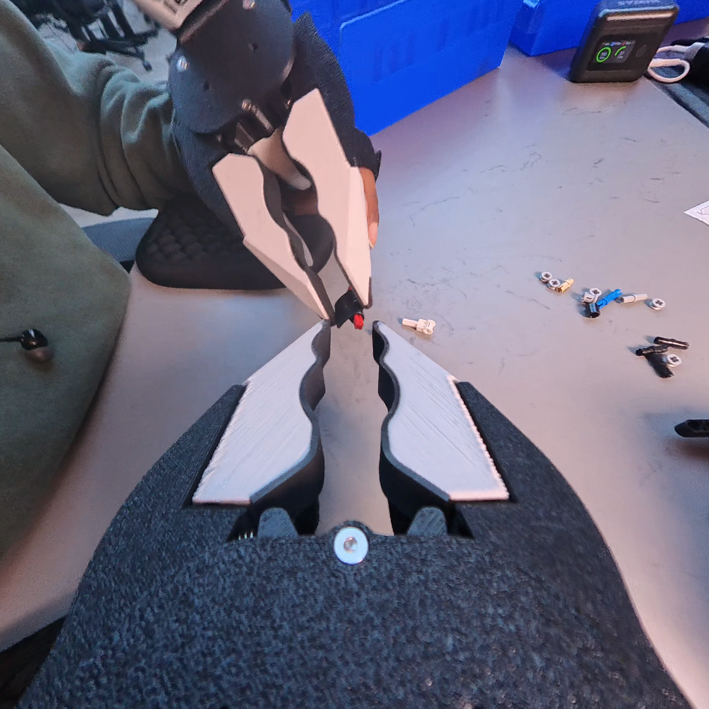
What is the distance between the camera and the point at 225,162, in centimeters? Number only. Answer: 15.4
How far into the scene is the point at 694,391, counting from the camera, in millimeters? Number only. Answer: 178
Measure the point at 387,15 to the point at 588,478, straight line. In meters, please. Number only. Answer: 0.403
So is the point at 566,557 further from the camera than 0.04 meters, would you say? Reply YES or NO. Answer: YES
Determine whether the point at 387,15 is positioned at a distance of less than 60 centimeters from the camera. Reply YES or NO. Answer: YES
